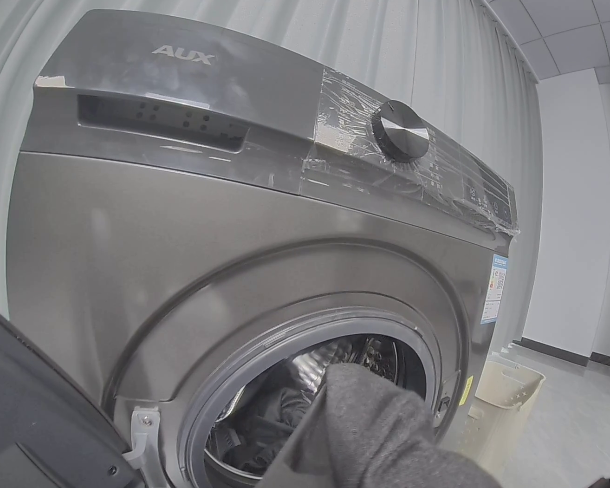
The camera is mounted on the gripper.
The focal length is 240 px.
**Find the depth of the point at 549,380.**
Approximately 37.6 in.

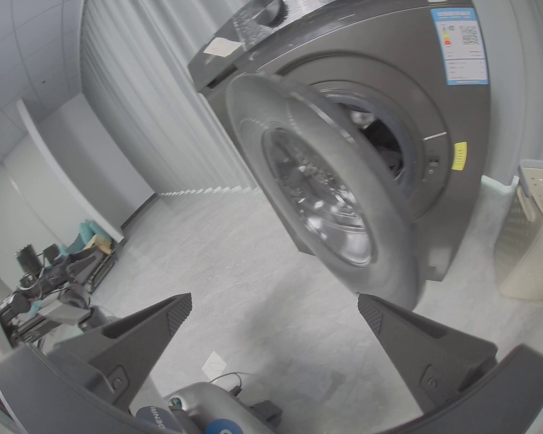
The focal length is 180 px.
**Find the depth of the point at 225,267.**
Approximately 39.5 in.

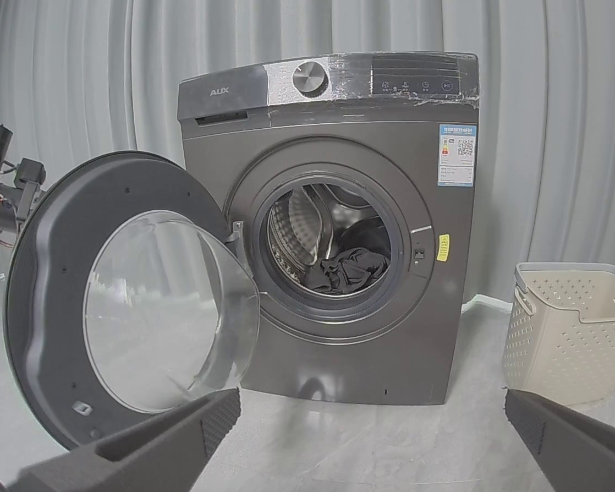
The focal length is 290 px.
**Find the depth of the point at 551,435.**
Approximately 2.2 in.

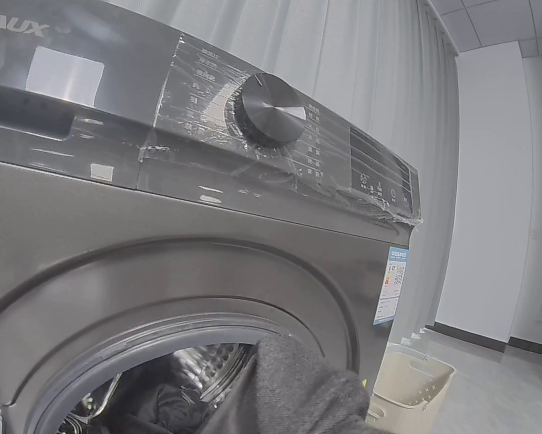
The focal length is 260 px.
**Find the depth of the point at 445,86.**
Approximately 73.1 in.

